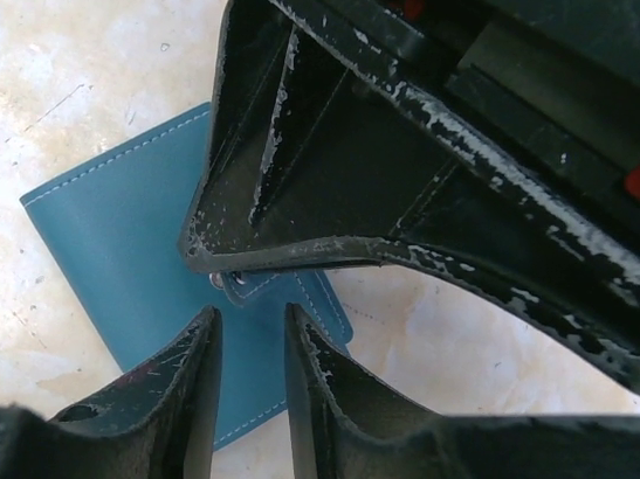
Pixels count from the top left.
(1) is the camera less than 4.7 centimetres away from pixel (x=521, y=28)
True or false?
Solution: False.
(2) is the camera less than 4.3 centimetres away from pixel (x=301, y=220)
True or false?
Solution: False.
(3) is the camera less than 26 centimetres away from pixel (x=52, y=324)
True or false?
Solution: True.
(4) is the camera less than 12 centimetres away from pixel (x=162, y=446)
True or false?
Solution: True.
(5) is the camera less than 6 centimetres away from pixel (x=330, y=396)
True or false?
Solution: False.
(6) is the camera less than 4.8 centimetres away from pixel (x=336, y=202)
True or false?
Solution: False.
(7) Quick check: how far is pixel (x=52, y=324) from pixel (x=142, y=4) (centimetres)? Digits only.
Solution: 11.5
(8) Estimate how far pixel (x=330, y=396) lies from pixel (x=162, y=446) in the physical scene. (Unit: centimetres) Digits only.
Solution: 2.9
